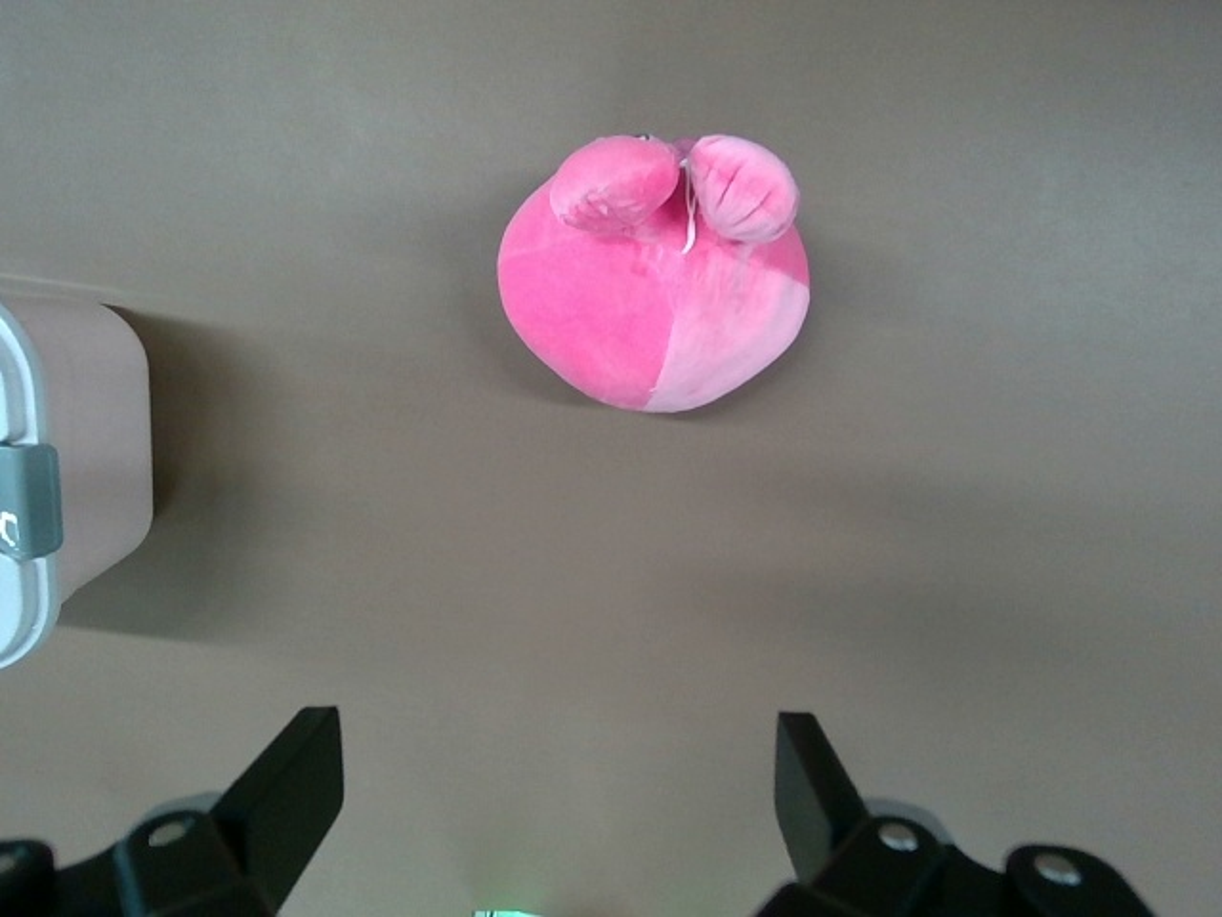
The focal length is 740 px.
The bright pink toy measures 17.9 cm across.
